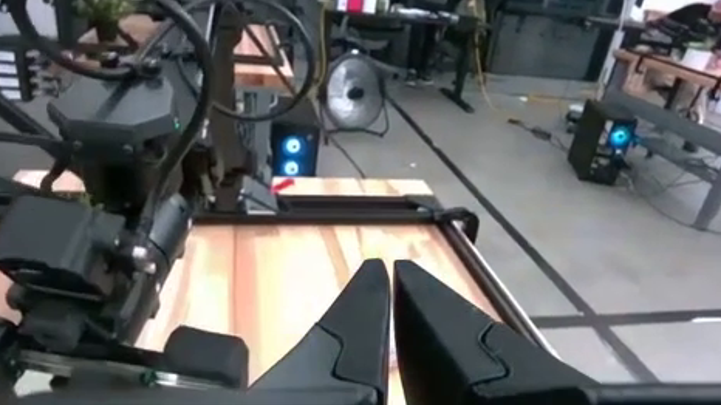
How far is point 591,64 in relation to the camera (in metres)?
5.178

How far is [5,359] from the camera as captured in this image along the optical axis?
240 mm

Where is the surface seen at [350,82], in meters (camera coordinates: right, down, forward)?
(-0.073, -0.834, 3.513)

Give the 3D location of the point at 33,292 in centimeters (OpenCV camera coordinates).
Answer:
(-16.4, 4.5, 24.7)

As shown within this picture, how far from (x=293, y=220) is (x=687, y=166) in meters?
3.225

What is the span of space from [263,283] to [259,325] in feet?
0.272

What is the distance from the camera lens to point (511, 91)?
533.8cm

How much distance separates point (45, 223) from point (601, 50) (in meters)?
5.653

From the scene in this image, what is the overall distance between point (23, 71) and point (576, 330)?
7.272 feet

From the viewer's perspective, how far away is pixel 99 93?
275mm

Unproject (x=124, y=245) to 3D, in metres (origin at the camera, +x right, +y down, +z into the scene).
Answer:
(-0.111, 0.020, 0.234)

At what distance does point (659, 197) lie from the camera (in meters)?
3.342

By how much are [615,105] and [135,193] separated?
3.713 m

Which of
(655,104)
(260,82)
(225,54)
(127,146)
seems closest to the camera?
(127,146)

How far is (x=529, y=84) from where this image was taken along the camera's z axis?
5297mm

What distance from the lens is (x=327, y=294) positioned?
0.681m

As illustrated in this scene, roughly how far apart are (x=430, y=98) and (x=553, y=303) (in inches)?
120.25

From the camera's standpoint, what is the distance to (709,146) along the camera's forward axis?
2969 millimetres

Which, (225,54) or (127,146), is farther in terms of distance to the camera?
(225,54)

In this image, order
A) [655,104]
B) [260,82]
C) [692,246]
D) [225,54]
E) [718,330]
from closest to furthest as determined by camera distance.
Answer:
1. [225,54]
2. [260,82]
3. [718,330]
4. [692,246]
5. [655,104]

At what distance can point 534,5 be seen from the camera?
4.892m

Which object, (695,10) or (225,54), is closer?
(225,54)

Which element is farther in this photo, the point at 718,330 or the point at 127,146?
the point at 718,330
